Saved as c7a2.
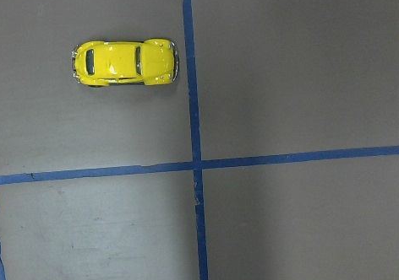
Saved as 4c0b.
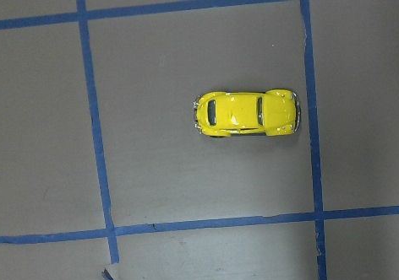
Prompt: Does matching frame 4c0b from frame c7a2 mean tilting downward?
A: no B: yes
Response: A

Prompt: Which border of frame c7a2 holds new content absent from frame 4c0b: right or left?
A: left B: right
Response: B

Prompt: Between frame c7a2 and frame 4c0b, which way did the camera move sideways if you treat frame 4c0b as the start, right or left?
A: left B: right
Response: B

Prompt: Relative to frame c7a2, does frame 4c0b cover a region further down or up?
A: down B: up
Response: B

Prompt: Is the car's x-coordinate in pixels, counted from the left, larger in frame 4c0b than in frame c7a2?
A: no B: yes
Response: B

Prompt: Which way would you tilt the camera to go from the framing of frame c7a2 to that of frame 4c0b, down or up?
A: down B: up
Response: B

